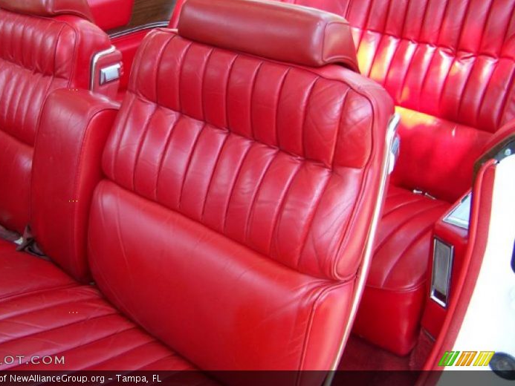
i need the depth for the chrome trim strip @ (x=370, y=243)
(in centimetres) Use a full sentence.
The camera is separated from the chrome trim strip @ (x=370, y=243) by 155cm.
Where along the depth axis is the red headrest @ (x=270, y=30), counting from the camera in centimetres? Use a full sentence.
The camera depth at the red headrest @ (x=270, y=30) is 160cm.
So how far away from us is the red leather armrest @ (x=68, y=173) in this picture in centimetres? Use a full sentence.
Along the camera's viewing axis, the red leather armrest @ (x=68, y=173) is 191cm out.
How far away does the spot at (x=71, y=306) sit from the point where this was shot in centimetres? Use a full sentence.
The spot at (x=71, y=306) lies at roughly 187cm from the camera.
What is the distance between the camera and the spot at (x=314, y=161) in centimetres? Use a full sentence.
The z-distance from the camera to the spot at (x=314, y=161) is 156cm.
